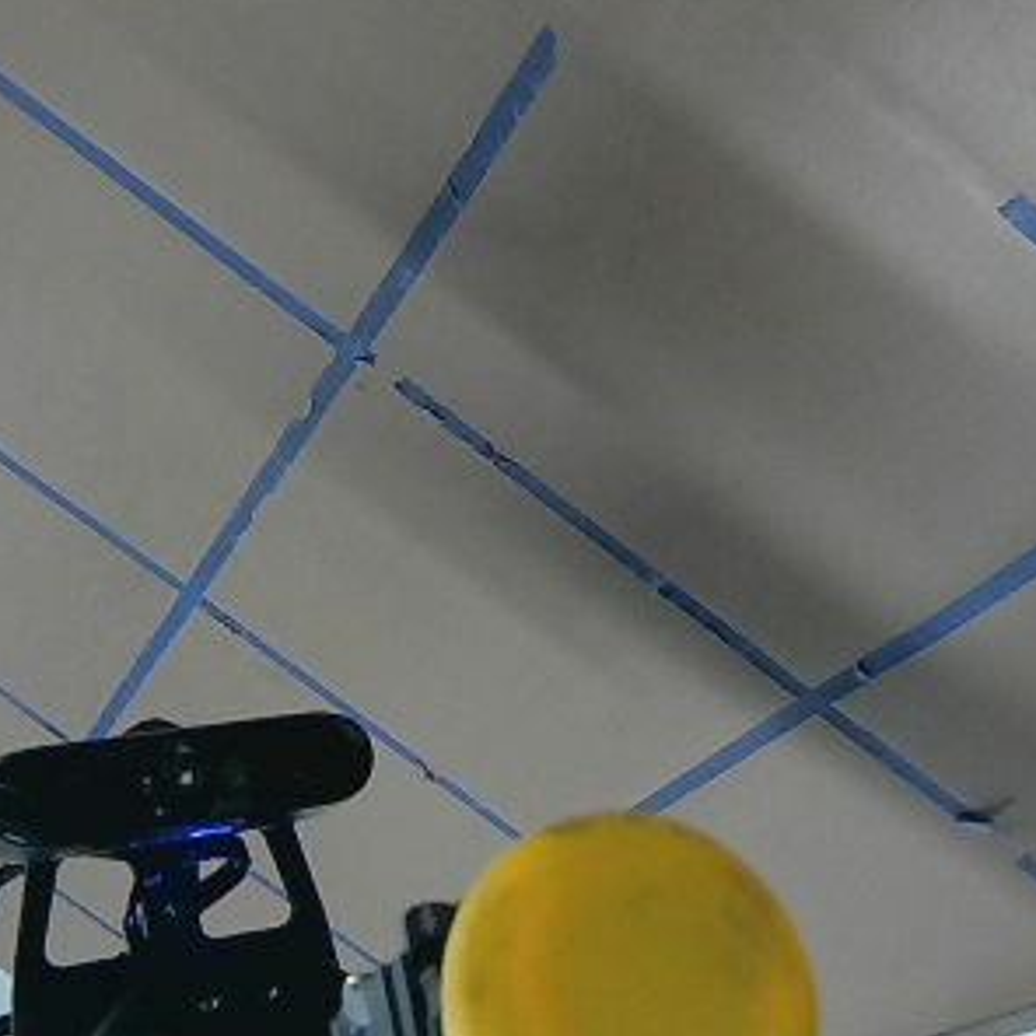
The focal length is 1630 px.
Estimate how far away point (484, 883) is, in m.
0.173
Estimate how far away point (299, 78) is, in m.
0.572
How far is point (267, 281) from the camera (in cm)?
65.2
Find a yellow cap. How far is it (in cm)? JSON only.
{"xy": [628, 978], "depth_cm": 16.5}
